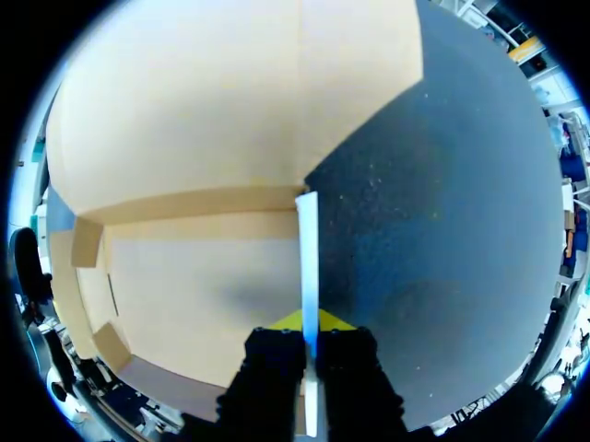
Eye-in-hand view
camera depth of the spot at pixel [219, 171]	4 inches
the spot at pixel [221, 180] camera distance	4 inches
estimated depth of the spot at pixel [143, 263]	4 inches
